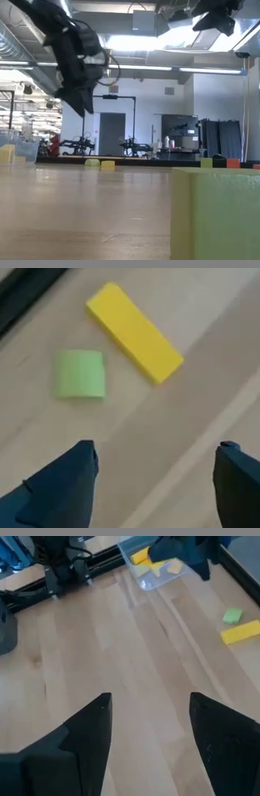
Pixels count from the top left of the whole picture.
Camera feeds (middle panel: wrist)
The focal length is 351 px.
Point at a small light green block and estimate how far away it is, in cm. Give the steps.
Location: (81, 374)
Opposite edges: (56, 373), (105, 373)
Size in pixels = 105 - 56 = 49 px
Physical size ≈ 3.2 cm
Depth = focal length × physical size / size in pixels = 351 × 3.2 / 49 = 22.9 cm
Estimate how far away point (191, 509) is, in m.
0.24
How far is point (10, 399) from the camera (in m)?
0.23
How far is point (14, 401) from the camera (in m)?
0.23
